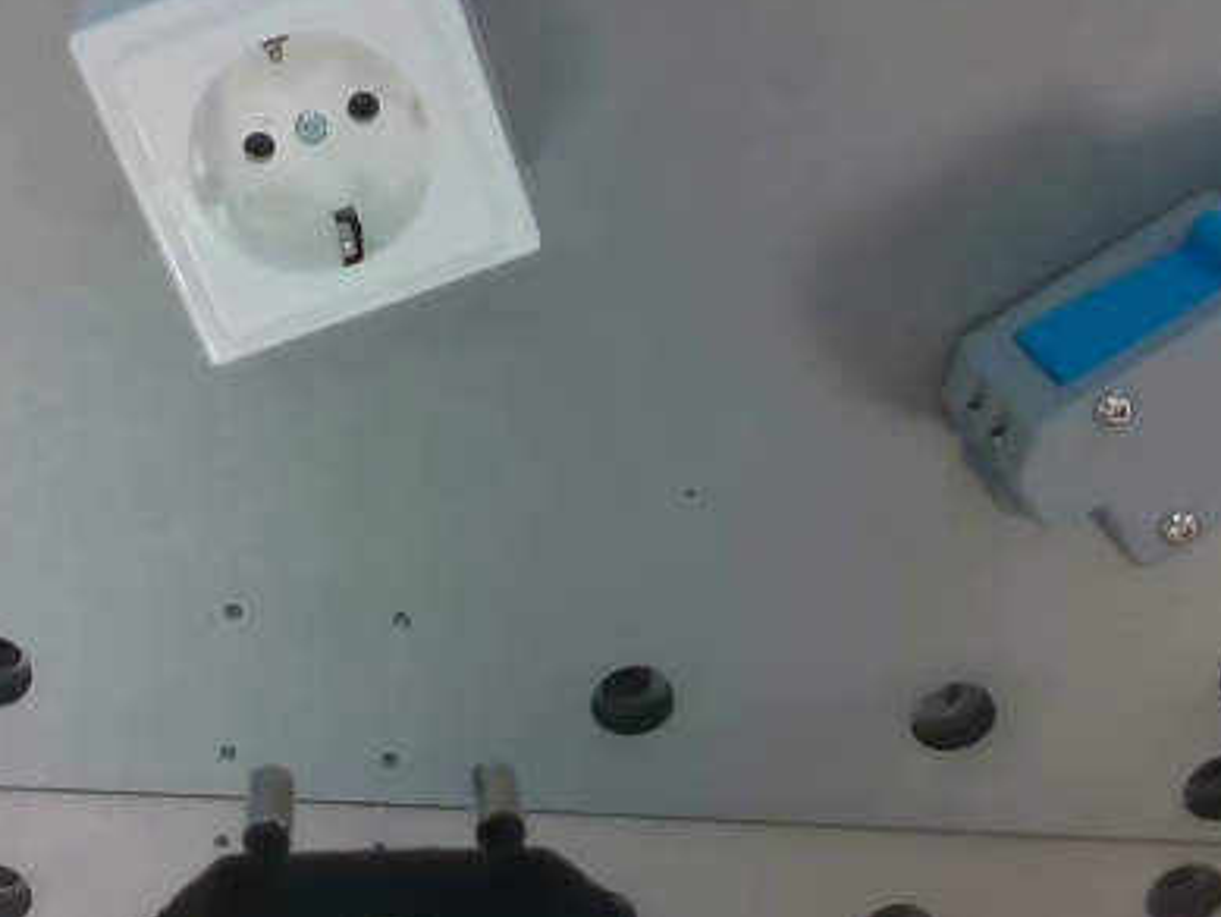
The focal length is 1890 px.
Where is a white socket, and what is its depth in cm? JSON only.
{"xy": [287, 73], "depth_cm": 31.4}
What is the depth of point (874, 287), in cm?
37.5
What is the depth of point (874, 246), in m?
0.371
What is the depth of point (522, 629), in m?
0.410
